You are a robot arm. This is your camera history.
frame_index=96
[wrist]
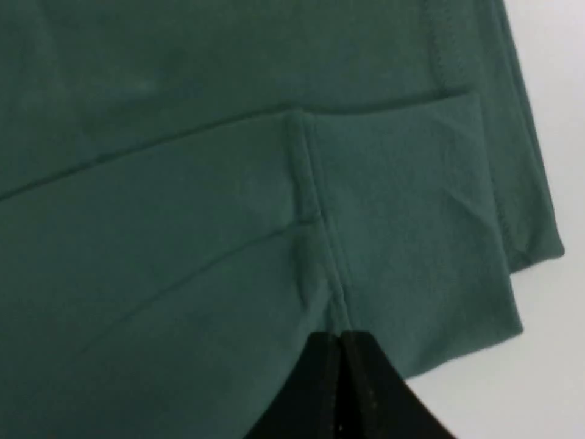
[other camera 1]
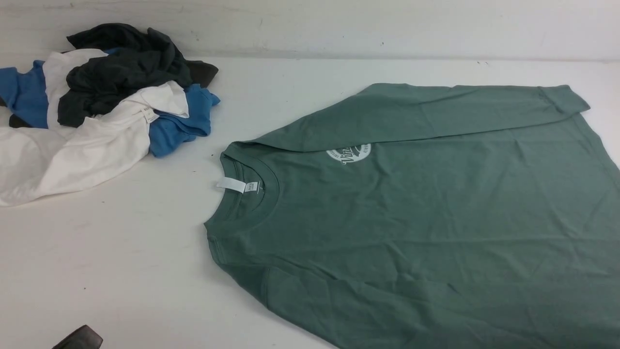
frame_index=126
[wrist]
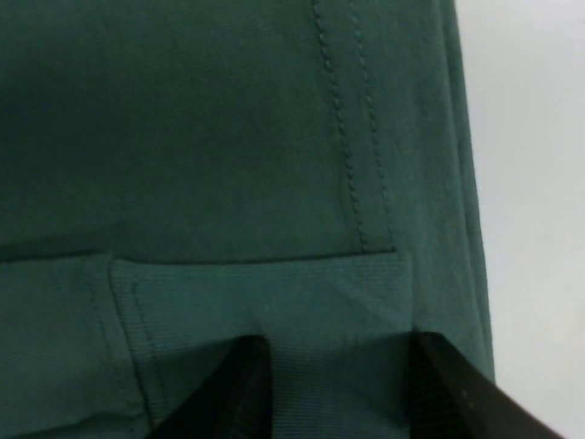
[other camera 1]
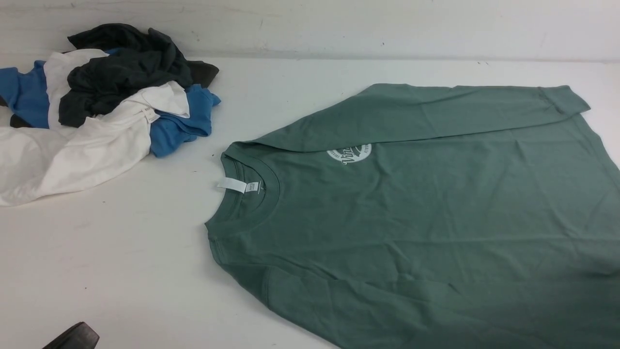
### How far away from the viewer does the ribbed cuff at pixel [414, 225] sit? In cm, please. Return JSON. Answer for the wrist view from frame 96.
{"result_cm": 19.2}

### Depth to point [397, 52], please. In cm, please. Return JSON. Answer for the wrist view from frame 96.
{"result_cm": 18.2}

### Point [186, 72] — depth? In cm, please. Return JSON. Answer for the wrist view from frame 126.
{"result_cm": 9.4}

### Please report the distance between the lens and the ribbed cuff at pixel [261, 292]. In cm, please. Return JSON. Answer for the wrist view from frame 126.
{"result_cm": 10.4}

